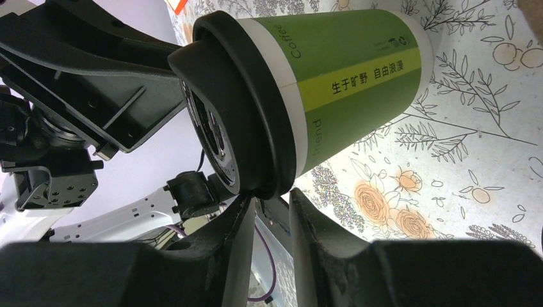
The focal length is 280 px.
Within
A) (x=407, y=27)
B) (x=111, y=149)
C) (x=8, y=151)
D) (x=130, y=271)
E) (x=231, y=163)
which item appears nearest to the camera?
(x=130, y=271)

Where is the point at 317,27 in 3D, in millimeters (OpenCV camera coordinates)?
(18, -52, 111)

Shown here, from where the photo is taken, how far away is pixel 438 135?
165 millimetres

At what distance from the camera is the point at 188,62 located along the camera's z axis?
96 millimetres

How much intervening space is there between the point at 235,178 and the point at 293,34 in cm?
6.0

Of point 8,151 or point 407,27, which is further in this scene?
point 8,151

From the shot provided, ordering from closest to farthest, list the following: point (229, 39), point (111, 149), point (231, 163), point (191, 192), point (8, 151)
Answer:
point (229, 39), point (231, 163), point (111, 149), point (8, 151), point (191, 192)

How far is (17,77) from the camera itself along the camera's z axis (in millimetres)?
174

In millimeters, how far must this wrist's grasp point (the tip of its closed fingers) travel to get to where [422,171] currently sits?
106

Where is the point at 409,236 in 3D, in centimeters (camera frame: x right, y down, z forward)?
(10.8, 6.4, 21.9)

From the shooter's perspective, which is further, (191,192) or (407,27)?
(191,192)

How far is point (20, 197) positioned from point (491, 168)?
0.406 metres

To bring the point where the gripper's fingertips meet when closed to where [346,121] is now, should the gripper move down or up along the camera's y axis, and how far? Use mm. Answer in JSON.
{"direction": "up", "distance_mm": 33}

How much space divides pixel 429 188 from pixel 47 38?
257mm

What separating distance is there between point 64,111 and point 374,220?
0.260m

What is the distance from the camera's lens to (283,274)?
0.595 meters

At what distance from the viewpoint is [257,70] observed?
0.091 metres

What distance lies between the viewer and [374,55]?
0.388 feet

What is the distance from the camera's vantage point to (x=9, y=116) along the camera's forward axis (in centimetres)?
22.0

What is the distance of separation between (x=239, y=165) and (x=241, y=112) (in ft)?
0.064

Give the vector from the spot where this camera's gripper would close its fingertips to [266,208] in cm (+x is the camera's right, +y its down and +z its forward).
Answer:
(-1.5, 7.9, 37.7)

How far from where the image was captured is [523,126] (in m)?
0.126

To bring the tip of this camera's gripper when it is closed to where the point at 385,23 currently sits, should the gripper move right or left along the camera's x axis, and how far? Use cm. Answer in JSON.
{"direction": "right", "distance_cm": 5.4}

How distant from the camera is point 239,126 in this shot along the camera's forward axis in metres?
0.093

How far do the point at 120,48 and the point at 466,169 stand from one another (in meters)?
0.228

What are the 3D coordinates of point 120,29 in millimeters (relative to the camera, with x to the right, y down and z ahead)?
(-104, -86, 185)

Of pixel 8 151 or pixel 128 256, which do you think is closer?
pixel 128 256
